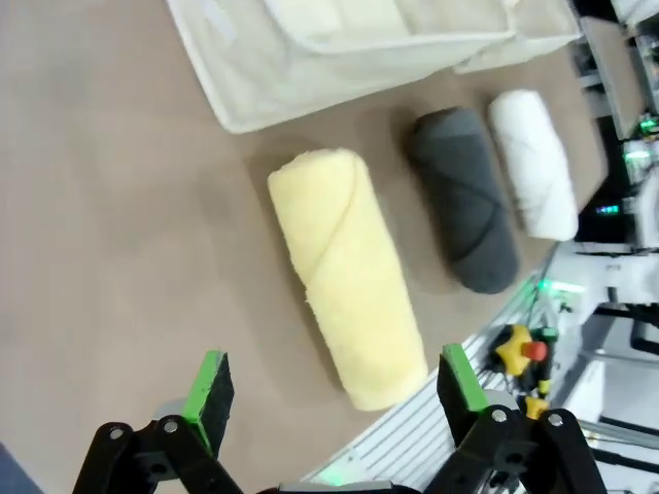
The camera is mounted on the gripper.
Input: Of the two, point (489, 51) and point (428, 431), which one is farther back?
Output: Point (428, 431).
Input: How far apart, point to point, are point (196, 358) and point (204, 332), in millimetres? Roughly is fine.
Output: ~22 millimeters.
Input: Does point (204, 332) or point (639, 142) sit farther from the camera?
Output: Point (639, 142).
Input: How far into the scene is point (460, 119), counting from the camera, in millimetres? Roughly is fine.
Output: ~342 millimeters.
